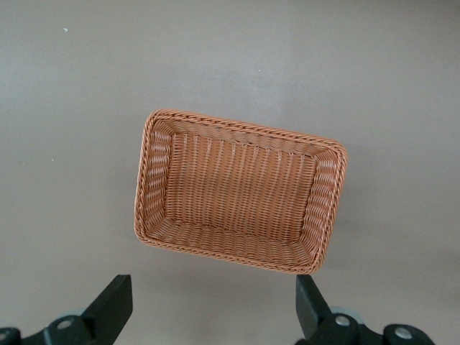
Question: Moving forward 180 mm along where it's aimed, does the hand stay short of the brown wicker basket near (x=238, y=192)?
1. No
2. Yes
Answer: 2.

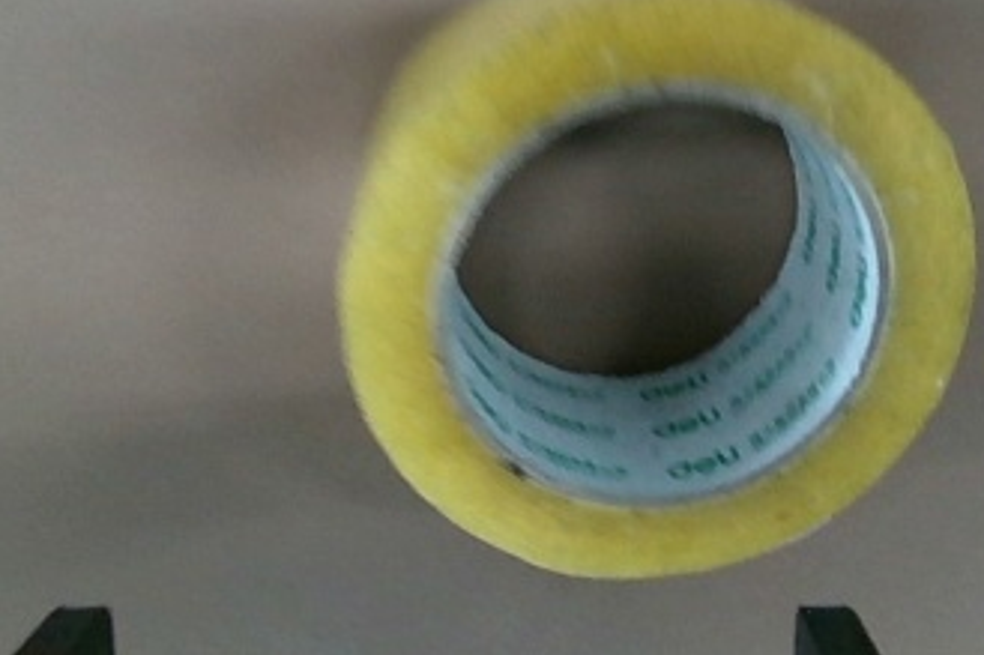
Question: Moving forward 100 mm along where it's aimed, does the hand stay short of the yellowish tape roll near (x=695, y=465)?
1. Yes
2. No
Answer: 2.

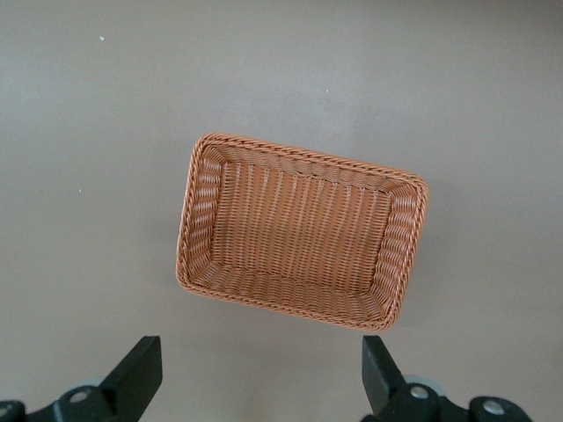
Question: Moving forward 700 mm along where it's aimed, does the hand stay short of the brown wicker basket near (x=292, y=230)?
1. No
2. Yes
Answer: 1.

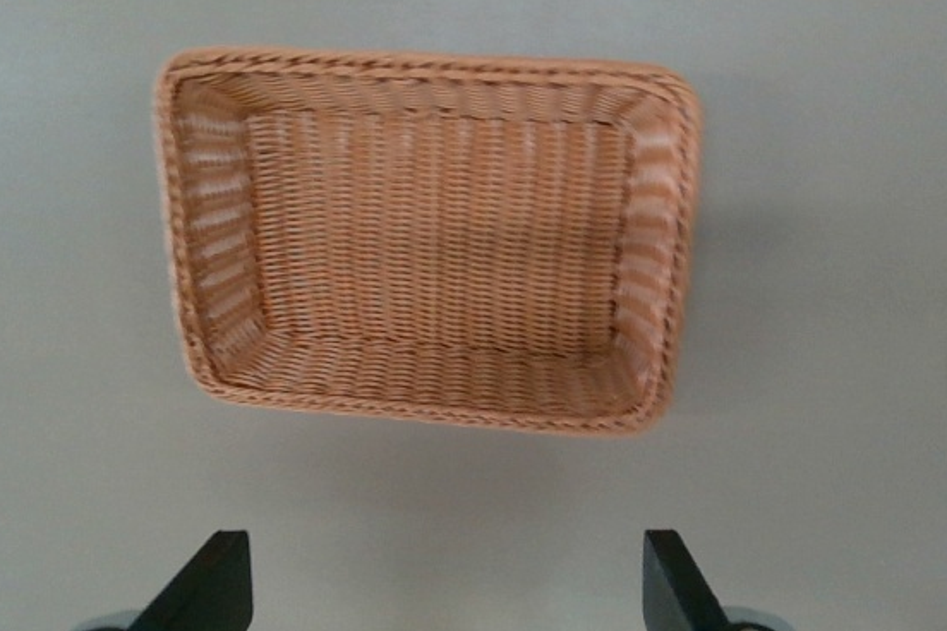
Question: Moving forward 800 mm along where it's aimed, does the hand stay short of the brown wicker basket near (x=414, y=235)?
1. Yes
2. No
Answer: 2.

